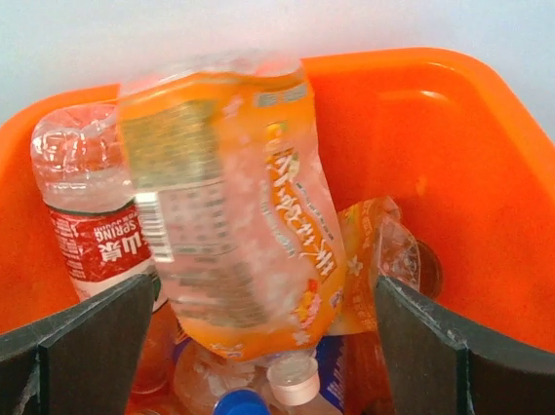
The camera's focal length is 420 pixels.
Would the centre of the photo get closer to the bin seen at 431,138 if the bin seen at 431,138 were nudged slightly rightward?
no
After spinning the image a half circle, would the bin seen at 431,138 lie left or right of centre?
left
